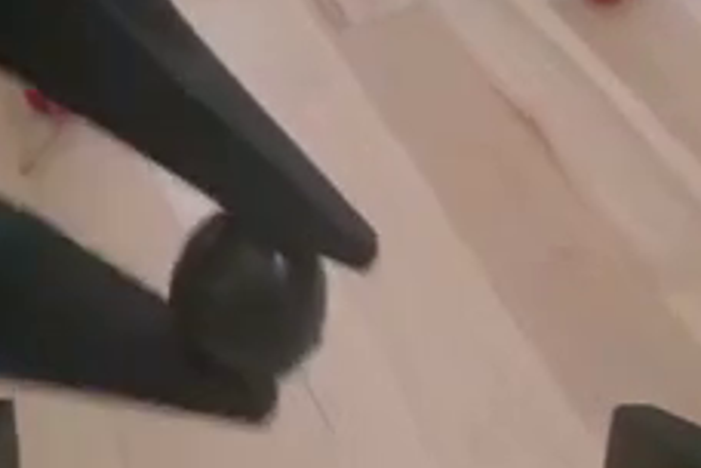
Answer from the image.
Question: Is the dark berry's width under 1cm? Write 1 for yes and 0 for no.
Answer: 0

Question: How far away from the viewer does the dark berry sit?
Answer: 14.9cm

